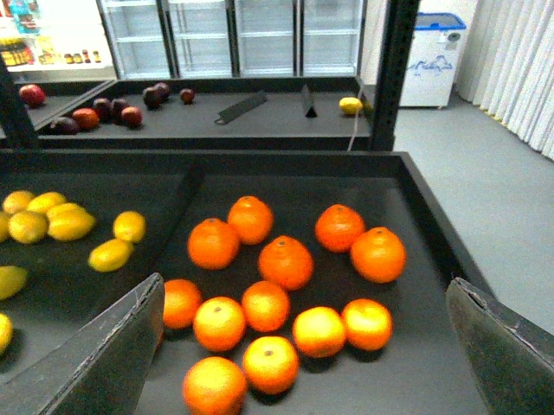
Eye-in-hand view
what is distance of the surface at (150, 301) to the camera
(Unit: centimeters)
8.8 cm
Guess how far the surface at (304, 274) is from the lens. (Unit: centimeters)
58.5 cm
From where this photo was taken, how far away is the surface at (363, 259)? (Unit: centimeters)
60.1 cm
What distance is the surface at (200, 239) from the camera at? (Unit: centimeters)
63.7 cm
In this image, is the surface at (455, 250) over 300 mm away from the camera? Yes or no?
Yes
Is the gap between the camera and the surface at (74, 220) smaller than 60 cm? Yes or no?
No
